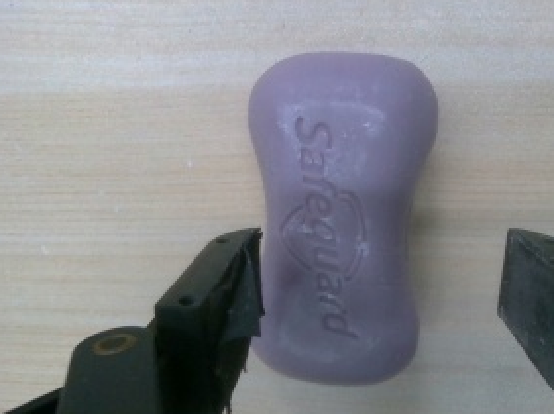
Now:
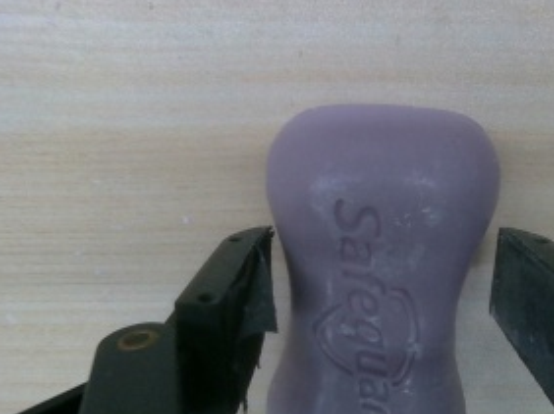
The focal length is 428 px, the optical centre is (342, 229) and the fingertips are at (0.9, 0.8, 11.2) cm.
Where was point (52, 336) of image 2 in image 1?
[77, 266]
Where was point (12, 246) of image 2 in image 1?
[51, 187]
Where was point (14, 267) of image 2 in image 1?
[51, 205]
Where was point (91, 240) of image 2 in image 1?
[113, 182]
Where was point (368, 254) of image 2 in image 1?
[322, 162]
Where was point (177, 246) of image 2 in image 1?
[182, 186]
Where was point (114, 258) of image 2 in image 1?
[131, 197]
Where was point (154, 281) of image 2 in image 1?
[162, 217]
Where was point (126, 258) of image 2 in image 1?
[140, 197]
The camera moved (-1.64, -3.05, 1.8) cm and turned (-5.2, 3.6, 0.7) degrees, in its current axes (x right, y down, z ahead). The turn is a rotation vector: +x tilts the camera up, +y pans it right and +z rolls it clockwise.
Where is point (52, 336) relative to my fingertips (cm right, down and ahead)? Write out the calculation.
Match in image 1: (77, 266)
Lens distortion: small
Without the rotation = (77, 266) rotated by (5.2, -3.6, -0.7) degrees = (40, 231)
Disparity in y = 231 − 336 = -105 px
Pixels from centre = 231 − 229 = 2 px
Depth = (focal length × move down − pixels from centre × move ahead) / disparity = (428 × (-3.05) − 2 × 1.8) / (-105) = (-1305.4 − 3.6) / (-105) = -1309 / (-105) = 12.5 cm
Right of the camera ≈ -8.6 cm
Down from the camera ≈ 3.2 cm
Offset = (right, down, depth) − fingertips = (-8.6, 3.2, 12.5) − (0.9, 0.8, 11.2) = (-9.5, 2.4, 1.3) cm
Between the fingers? no
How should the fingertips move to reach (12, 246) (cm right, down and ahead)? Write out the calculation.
Match in image 1: (51, 187)
Lens distortion: small
Without the rotation = (51, 187) rotated by (5.2, -3.6, -0.7) degrees = (5, 148)
Disparity in y = 148 − 246 = -98 px
Pixels from centre = 148 − 229 = -81 px
Depth = (focal length × move down − pixels from centre × move ahead) / disparity = (428 × (-3.05) − (-81) × 1.8) / (-98) = (-1305.4 − (-145.8)) / (-98) = -1159.6 / (-98) = 11.8 cm
Right of the camera = (x − centre x) × depth / focal length = (12 − 342) × 11.8 / 428 = -9.1 cm
Down from the camera = (y − centre y) × depth / focal length = (246 − 229) × 11.8 / 428 = 0.5 cm
Offset = (right, down, depth) − fingertips = (-9.1, 0.5, 11.8) − (0.9, 0.8, 11.2) = (-10.0, -0.3, 0.6) cm
Between the fingers? no
